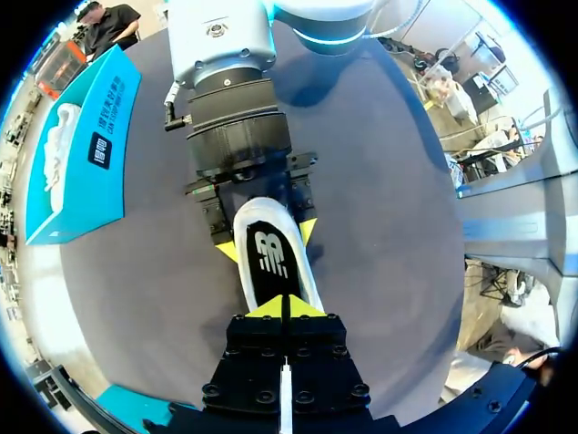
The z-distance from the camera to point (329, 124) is 11.2 inches.
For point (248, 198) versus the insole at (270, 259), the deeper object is point (248, 198).
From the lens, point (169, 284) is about 9.6 inches away.
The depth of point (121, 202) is 9.5 inches.
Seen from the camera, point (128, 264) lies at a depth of 9.4 inches.
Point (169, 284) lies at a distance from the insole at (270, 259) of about 6.8 inches.
